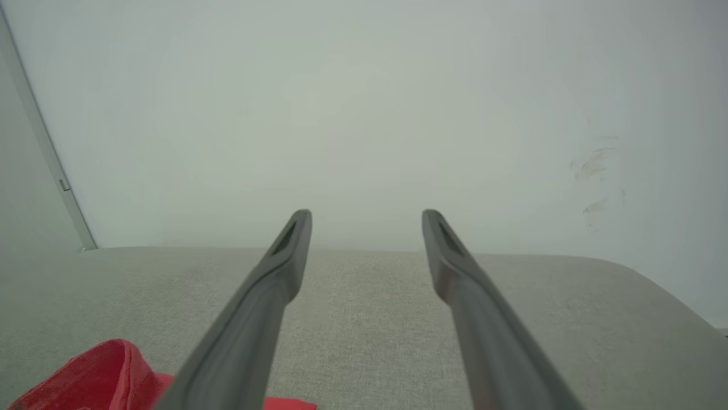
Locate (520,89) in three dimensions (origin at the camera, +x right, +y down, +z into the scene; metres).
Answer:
(0.305, -0.212, 0.527)

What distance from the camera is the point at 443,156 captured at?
59.4cm

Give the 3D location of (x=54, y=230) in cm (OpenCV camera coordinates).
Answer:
(-93.6, 9.8, 80.2)

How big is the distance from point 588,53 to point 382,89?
382mm

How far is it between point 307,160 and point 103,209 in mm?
724

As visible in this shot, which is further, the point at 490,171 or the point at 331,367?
the point at 490,171

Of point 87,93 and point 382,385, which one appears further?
point 87,93

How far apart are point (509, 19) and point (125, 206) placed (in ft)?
3.60

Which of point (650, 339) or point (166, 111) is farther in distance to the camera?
point (166, 111)

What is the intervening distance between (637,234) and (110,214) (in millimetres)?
1408

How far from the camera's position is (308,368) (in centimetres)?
26.7

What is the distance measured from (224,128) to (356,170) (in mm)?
340

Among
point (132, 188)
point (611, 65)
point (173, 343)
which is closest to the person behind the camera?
point (173, 343)

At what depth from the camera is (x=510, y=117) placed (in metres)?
0.55

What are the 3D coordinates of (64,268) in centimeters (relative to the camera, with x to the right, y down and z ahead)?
(-57.4, 13.5, 50.8)

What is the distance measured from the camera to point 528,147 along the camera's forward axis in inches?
21.90

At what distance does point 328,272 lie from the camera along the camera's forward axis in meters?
0.43

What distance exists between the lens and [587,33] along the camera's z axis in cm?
47.9

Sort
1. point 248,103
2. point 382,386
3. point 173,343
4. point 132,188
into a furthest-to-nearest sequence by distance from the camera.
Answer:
point 132,188 → point 248,103 → point 173,343 → point 382,386

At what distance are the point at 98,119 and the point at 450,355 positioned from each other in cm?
100.4

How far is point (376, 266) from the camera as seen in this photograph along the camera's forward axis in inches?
17.37

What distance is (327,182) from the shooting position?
66.2cm

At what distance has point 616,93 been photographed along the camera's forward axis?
0.50 metres
